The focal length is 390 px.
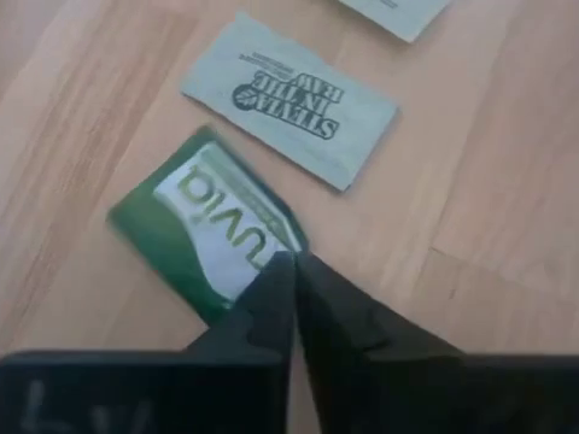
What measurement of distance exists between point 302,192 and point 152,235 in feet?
0.139

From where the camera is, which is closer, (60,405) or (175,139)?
(60,405)

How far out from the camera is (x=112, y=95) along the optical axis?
11.3 cm

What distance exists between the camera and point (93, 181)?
0.352ft

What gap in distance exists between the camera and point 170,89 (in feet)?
0.376

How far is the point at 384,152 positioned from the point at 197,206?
0.185ft

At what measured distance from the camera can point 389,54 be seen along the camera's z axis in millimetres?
123

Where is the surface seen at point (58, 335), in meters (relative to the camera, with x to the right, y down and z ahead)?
(-0.062, 0.032, 0.099)

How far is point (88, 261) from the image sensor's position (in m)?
0.103

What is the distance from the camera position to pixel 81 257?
0.103 metres

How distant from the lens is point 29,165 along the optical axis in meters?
0.107

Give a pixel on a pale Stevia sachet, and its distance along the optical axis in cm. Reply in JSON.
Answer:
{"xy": [290, 99], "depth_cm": 11.4}

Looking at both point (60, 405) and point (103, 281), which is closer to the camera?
point (60, 405)

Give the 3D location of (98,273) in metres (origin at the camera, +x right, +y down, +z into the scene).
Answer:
(-0.053, 0.015, 0.103)

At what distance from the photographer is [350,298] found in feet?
0.261

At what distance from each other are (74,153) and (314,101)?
72mm

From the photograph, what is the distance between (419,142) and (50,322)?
116 millimetres

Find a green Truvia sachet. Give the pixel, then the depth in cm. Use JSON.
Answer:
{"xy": [206, 229], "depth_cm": 10.0}
